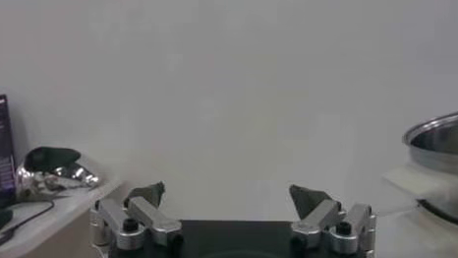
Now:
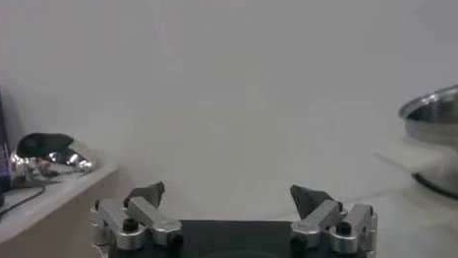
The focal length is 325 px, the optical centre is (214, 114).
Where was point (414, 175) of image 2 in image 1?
[420, 201]
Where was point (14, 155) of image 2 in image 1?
[21, 168]
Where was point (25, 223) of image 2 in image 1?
[37, 238]
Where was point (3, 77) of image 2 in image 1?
[7, 89]
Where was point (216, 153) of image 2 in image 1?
[221, 170]
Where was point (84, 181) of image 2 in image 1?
[90, 196]
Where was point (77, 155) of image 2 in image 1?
[83, 169]
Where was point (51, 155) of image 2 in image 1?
[58, 169]
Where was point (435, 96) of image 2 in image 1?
[437, 123]
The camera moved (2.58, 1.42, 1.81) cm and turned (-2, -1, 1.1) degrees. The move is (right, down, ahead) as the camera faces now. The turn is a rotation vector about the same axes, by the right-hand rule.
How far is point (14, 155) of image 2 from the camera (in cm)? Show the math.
In image 1: (21, 168)
Lens distortion: small
Without the rotation = (21, 168) rotated by (2, 1, -1.1) degrees = (31, 159)
Disparity in x = 31 − 14 = 17 px
Pixels from centre = 31 − 214 = -183 px
Depth = (focal length × move right − pixels from centre × move ahead) ÷ disparity = (325 × 2.58 − (-183) × 1.81) ÷ 17 = (838.5 − (-331.23)) ÷ 17 = 1169.73 ÷ 17 = 68.8 cm
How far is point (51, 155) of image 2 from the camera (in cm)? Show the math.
In image 1: (58, 169)
Lens distortion: small
Without the rotation = (58, 169) rotated by (2, 1, -1.1) degrees = (67, 160)
Disparity in x = 67 − 51 = 16 px
Pixels from centre = 67 − 214 = -147 px
Depth = (focal length × move right − pixels from centre × move ahead) ÷ disparity = (325 × 2.58 − (-147) × 1.81) ÷ 16 = (838.5 − (-266.07)) ÷ 16 = 1104.57 ÷ 16 = 69.0 cm
